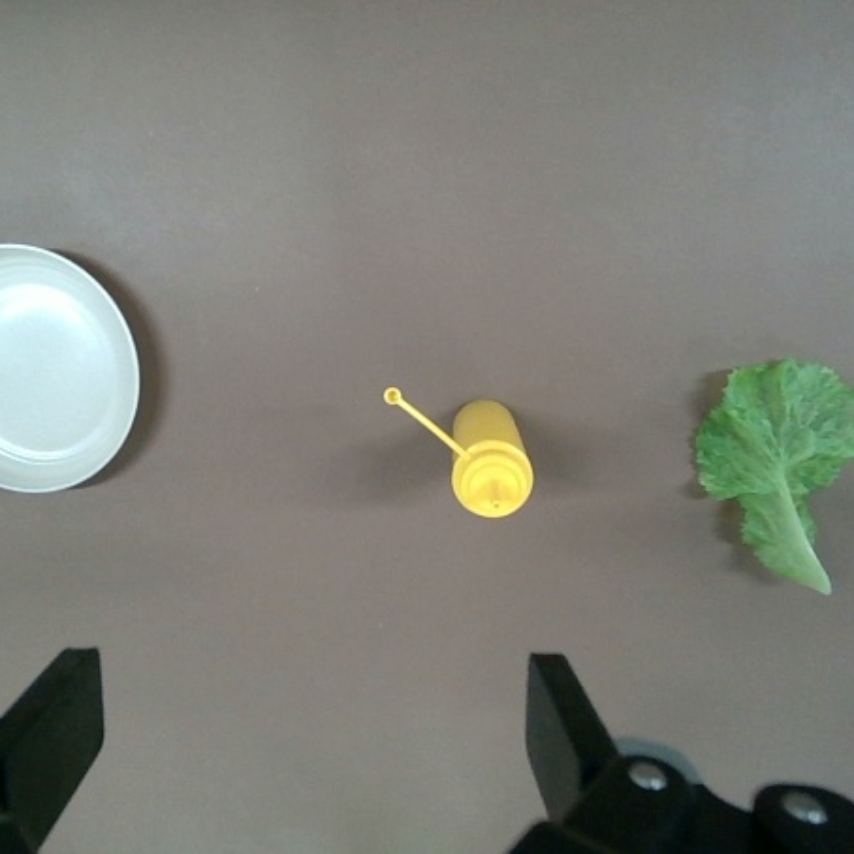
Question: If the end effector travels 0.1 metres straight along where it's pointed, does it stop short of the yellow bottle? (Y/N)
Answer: Y

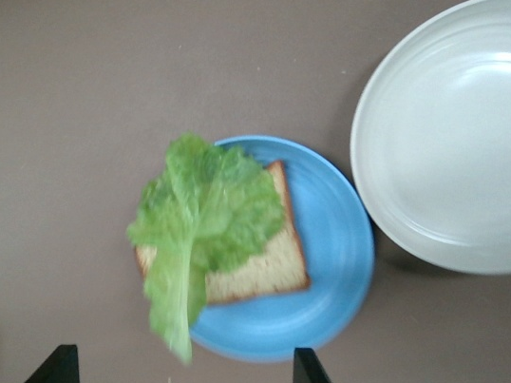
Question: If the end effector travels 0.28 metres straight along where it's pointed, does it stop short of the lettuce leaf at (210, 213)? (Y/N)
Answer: N

